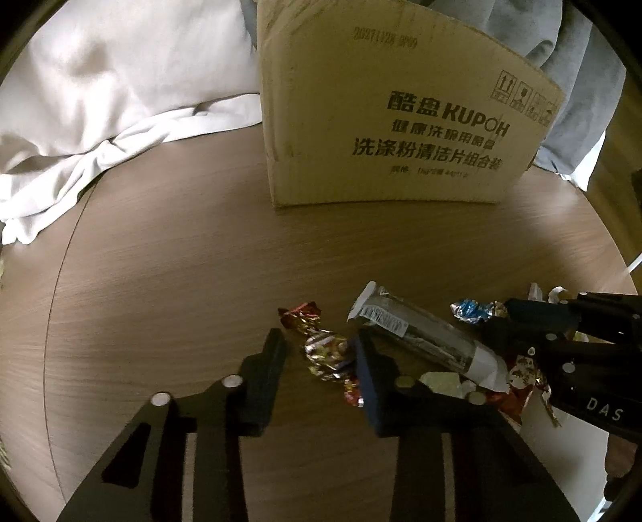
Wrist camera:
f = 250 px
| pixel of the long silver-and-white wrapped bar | <421, 333> |
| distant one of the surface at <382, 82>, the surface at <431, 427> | surface at <382, 82> |
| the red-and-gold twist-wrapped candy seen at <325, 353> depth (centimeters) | 11 |
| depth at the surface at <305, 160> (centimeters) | 14 |
